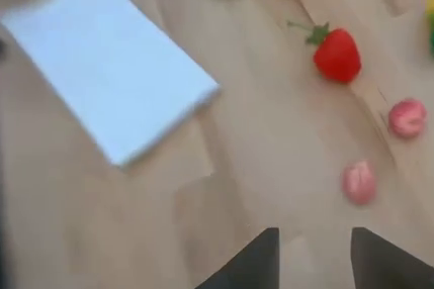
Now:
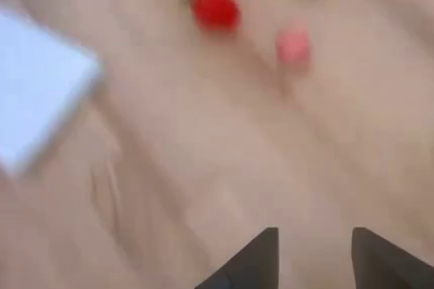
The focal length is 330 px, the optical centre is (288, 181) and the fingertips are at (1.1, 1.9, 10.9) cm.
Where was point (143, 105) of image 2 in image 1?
[242, 137]
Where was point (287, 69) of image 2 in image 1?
[395, 137]
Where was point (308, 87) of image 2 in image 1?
[411, 159]
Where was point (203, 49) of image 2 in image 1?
[314, 96]
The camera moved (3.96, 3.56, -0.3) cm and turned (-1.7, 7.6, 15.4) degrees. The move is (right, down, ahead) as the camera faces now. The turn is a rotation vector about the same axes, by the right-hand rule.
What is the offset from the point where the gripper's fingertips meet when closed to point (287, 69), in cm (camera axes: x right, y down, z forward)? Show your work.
In image 1: (395, 137)
Lens distortion: small
With the camera's turn undone = (395, 137) rotated by (1.7, -7.6, -15.4) degrees = (333, 108)
Shift in x = 333 − 287 = 46 px
Pixels from centre = 333 − 288 = 45 px
Depth = (focal length × move right − pixels from centre × move ahead) / shift = (330 × 3.96 − 45 × (-0.3)) / 46 = (1306.8 − (-13.5)) / 46 = 1320.3 / 46 = 28.7 cm
Right of the camera = (x − centre x) × depth / focal length = (287 − 288) × 28.7 / 330 = -0.1 cm
Down from the camera = (y − centre y) × depth / focal length = (69 − 181) × 28.7 / 330 = -9.7 cm
Offset = (right, down, depth) − fingertips = (-0.1, -9.7, 28.7) − (1.1, 1.9, 10.9) = (-1.2, -11.6, 17.8) cm
Would closing now pinch that exact spot? no
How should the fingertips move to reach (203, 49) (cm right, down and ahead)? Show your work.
In image 1: (314, 96)
Lens distortion: small
With the camera's turn undone = (314, 96) rotated by (1.7, -7.6, -15.4) degrees = (246, 87)
Shift in x = 246 − 203 = 43 px
Pixels from centre = 246 − 288 = -42 px
Depth = (focal length × move right − pixels from centre × move ahead) / shift = (330 × 3.96 − (-42) × (-0.3)) / 43 = (1306.8 − 12.6) / 43 = 1294.2 / 43 = 30.1 cm
Right of the camera = (x − centre x) × depth / focal length = (203 − 288) × 30.1 / 330 = -7.8 cm
Down from the camera = (y − centre y) × depth / focal length = (49 − 181) × 30.1 / 330 = -12.0 cm
Offset = (right, down, depth) − fingertips = (-7.8, -12.0, 30.1) − (1.1, 1.9, 10.9) = (-8.9, -13.9, 19.2) cm
Would closing now pinch that exact spot? no
